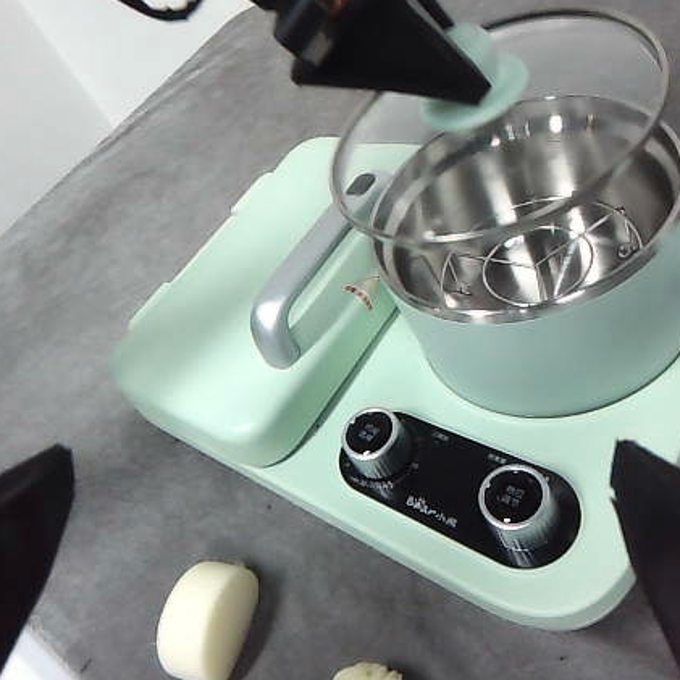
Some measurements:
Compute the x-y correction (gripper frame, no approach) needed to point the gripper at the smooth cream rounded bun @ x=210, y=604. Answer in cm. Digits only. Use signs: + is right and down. (-7.1, 22.9)
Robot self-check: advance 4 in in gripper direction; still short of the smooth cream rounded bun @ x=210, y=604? yep
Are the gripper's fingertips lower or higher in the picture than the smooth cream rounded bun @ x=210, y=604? higher
